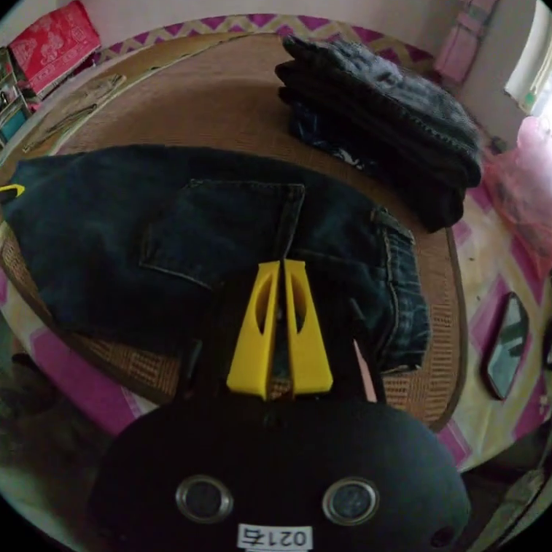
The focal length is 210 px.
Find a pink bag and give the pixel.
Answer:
(537, 199)

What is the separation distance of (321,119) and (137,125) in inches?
16.18

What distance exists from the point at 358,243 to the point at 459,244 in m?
0.246

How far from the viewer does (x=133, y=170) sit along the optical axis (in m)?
0.274

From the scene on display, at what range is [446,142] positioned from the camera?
0.182 m

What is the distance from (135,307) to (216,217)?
0.141 meters

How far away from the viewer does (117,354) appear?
19.9 centimetres

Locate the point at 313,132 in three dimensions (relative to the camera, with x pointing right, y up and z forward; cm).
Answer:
(6.3, 24.9, 30.7)

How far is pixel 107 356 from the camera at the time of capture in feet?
0.643

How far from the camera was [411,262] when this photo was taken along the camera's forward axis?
8.00 inches

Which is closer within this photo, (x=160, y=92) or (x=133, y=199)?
(x=133, y=199)

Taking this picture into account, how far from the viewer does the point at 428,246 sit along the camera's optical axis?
0.874 ft

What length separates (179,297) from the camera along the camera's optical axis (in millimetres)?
207

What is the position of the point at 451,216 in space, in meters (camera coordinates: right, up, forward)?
(0.276, 0.090, 0.249)

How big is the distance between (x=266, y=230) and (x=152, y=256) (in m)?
0.137

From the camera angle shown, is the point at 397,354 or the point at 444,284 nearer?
the point at 397,354

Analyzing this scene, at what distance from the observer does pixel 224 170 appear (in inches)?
10.68

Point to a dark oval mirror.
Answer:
(507, 345)
